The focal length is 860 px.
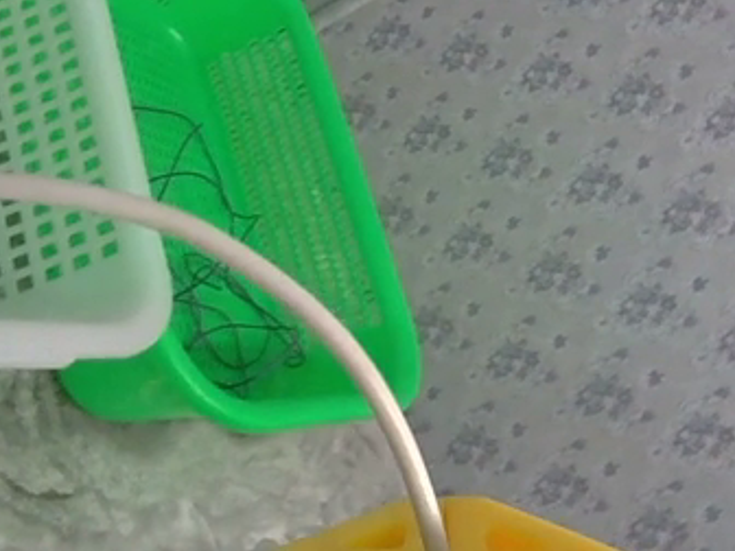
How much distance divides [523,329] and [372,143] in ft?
0.79

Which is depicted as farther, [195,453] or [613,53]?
[613,53]

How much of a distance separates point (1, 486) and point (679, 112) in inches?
23.03

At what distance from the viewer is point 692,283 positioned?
70.1 cm

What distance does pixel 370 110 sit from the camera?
2.817 feet

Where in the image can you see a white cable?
[379,379]

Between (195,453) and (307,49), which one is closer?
(195,453)

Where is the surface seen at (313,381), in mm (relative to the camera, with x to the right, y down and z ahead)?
(-35, 70, 584)

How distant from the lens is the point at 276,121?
2.119 feet

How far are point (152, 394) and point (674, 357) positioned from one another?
463 millimetres

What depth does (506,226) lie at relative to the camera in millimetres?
781

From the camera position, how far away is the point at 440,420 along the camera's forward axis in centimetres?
79.5

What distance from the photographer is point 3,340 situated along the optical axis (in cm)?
28.7

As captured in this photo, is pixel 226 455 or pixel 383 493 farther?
pixel 383 493

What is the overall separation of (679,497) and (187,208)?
0.45 meters

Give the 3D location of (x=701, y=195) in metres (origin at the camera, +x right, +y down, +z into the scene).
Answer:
(0.282, -0.067, 0.703)

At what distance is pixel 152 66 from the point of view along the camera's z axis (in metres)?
0.62

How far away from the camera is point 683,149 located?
2.337 feet
